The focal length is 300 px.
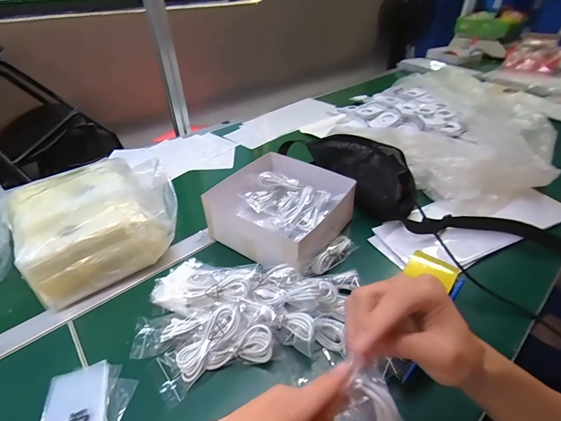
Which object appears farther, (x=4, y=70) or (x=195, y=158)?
(x=4, y=70)

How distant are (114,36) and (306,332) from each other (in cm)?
126.8

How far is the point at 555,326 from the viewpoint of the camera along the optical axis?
83.8 centimetres

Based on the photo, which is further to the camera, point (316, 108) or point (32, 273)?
point (316, 108)

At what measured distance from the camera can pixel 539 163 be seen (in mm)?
623

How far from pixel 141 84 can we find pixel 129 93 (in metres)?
0.07

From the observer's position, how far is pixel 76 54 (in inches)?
44.39

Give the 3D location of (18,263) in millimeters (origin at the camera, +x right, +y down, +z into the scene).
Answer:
(-343, 69, 395)

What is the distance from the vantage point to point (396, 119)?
0.82 meters

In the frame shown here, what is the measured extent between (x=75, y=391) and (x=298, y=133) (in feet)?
2.62

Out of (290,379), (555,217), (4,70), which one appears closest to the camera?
(290,379)

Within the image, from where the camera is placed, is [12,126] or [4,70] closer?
[4,70]

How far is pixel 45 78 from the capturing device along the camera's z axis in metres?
1.14

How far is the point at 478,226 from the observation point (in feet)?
1.82

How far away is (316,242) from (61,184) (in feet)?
1.45

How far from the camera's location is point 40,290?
422 mm

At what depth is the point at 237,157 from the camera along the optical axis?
0.83 metres

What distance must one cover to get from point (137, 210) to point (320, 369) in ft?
1.15

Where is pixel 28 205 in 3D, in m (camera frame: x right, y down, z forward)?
(-0.390, -0.008, 0.465)

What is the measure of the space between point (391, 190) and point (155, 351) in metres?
0.47

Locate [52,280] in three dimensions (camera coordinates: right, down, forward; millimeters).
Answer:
(-321, 99, 424)

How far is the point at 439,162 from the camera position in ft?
2.13

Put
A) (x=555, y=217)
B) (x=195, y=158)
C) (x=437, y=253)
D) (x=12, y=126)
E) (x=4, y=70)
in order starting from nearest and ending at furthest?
(x=437, y=253) < (x=555, y=217) < (x=195, y=158) < (x=4, y=70) < (x=12, y=126)
